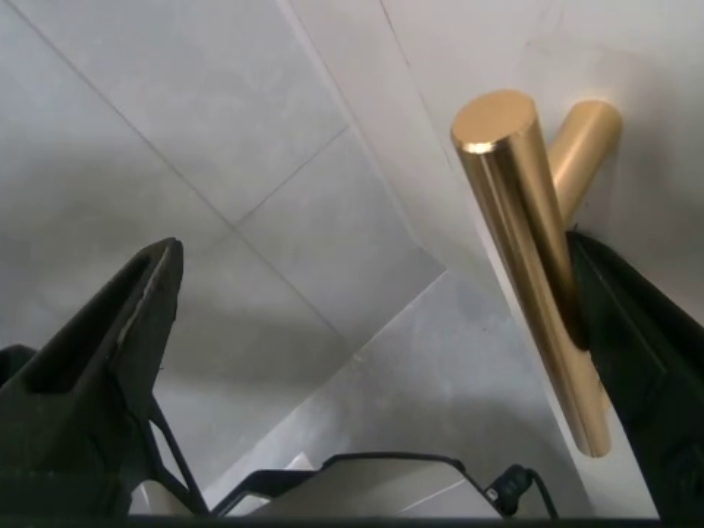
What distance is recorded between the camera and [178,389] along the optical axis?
75.1 centimetres

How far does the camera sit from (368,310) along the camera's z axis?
2.806 ft

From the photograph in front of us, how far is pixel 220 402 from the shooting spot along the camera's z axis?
809 millimetres

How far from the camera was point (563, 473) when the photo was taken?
2.145ft

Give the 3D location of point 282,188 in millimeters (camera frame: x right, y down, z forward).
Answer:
(-94, -100, 638)

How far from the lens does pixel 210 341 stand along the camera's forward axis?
72.6 cm

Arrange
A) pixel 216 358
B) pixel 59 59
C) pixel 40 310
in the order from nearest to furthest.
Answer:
pixel 59 59, pixel 40 310, pixel 216 358

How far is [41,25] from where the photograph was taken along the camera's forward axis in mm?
416

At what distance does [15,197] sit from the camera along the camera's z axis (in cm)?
48.8

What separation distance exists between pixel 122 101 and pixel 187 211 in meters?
0.152

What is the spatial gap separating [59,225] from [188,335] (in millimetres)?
247

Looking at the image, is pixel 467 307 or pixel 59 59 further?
pixel 467 307

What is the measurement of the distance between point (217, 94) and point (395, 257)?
0.405 m

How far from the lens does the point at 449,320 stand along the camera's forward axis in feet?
2.781

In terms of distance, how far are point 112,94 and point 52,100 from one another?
0.055 metres

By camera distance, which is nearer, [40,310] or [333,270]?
[40,310]

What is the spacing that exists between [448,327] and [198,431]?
46.9 centimetres

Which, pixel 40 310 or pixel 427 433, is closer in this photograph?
pixel 40 310

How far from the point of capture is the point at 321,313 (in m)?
0.806

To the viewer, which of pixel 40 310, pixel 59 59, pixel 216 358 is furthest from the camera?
pixel 216 358

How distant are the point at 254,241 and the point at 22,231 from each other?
0.892ft

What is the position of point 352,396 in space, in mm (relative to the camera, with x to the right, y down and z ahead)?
(0, 236, 856)

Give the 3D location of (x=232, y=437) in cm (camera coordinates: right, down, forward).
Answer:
(-21.9, 31.8, 87.1)
